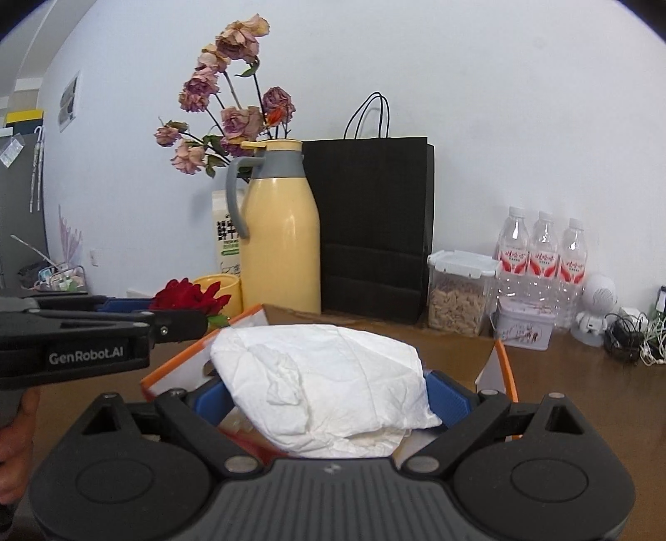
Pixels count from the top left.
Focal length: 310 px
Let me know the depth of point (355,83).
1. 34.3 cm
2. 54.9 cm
2

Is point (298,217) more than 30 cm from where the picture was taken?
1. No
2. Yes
2

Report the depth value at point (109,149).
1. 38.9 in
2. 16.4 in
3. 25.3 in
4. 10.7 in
1

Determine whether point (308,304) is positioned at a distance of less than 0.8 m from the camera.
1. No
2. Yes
2

